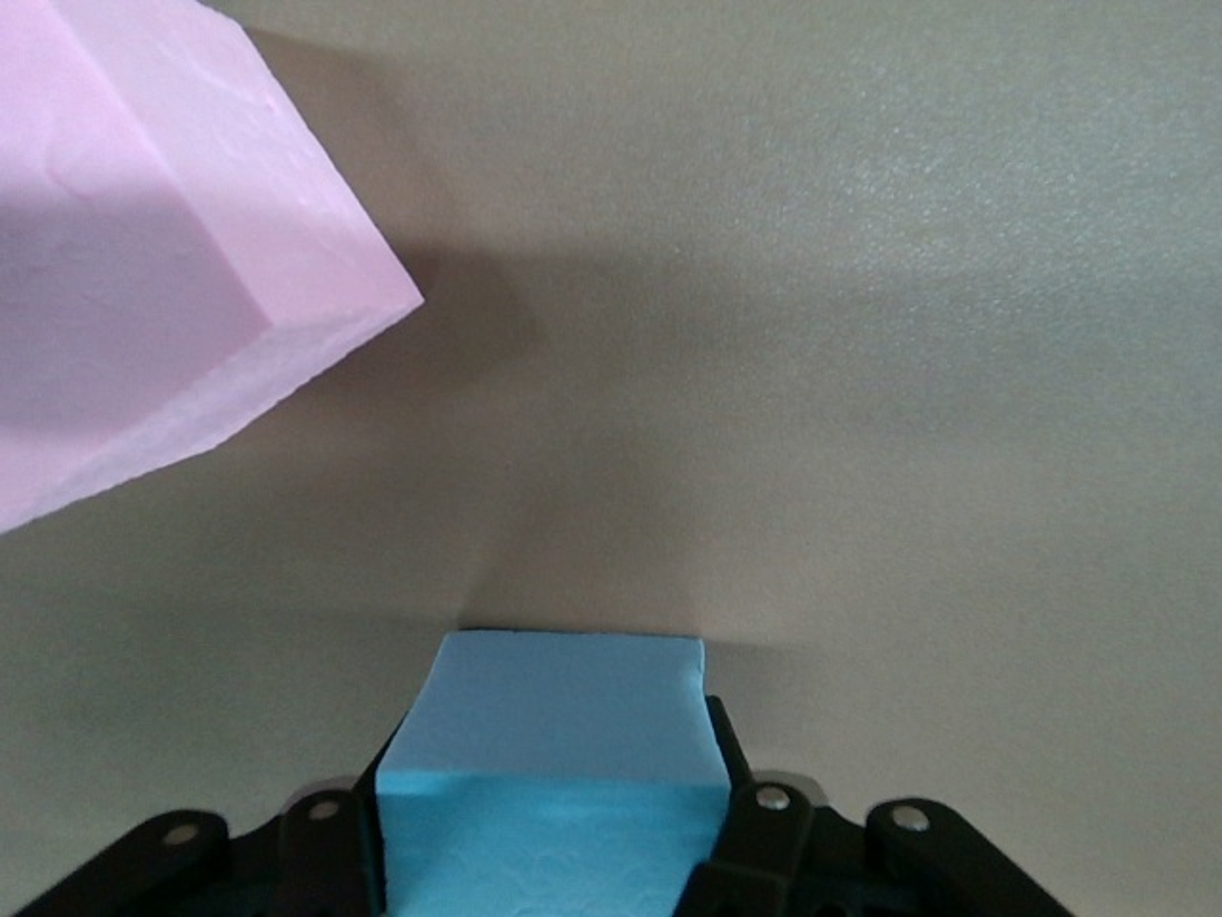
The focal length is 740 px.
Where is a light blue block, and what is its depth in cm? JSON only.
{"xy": [554, 784], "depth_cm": 11.5}
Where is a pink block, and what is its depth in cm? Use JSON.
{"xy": [193, 262], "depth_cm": 9.4}
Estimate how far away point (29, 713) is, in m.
0.188
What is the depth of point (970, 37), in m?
0.133
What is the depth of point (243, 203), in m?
0.105
